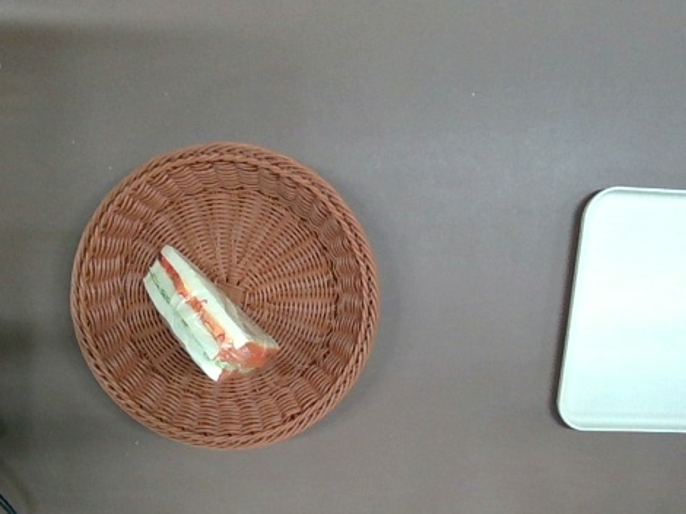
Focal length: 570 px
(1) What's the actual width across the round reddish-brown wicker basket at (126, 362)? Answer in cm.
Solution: Around 29.1 centimetres, I'd say.
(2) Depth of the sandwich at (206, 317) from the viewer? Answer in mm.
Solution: 491 millimetres, roughly.
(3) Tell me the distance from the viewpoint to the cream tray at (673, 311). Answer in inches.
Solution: About 24.1 inches.
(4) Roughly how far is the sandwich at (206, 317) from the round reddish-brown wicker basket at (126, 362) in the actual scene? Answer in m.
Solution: I'd say 0.130 metres.
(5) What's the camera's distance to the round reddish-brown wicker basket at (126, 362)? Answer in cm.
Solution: 57.0 centimetres from the camera.
